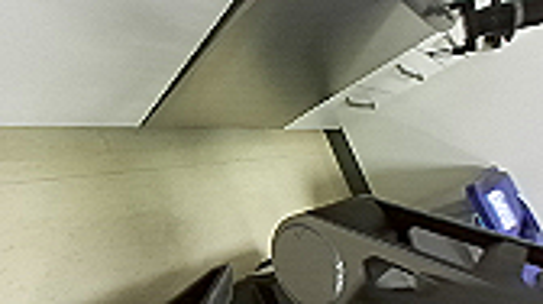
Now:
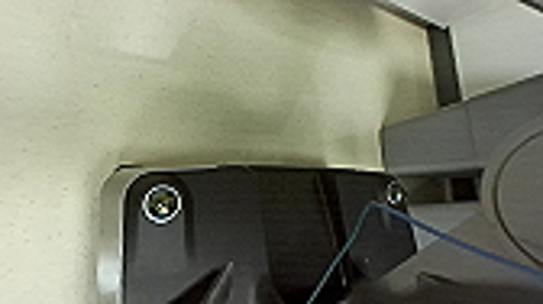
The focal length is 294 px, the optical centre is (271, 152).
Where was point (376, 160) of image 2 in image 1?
hidden
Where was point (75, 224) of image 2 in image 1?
out of view
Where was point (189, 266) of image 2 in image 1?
out of view
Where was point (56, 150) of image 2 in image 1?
out of view
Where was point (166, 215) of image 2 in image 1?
out of view
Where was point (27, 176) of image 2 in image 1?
out of view
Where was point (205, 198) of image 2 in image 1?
out of view
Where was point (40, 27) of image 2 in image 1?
out of view
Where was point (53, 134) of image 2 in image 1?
out of view
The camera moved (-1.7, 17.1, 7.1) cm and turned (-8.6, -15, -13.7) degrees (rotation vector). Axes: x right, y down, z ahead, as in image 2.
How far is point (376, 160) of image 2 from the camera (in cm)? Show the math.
Same point in image 1: hidden, so can't triangulate
Estimated depth ≈ 117.2 cm
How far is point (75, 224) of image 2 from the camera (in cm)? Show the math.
Same point in image 1: out of view, so can't triangulate
Estimated depth ≈ 61.6 cm
